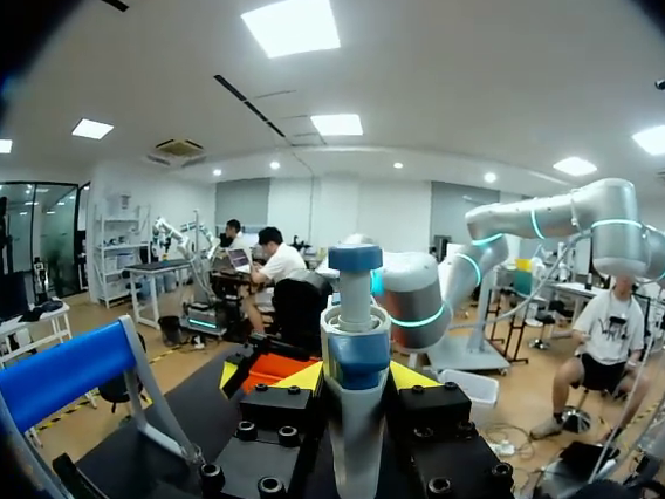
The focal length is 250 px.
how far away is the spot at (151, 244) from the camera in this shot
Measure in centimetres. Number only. 403.9
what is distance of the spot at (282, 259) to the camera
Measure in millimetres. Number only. 2310
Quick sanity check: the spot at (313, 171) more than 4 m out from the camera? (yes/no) yes
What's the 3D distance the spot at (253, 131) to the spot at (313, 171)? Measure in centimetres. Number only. 209.7
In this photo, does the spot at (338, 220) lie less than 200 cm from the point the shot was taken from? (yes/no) no
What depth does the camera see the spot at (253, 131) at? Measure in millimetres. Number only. 3194
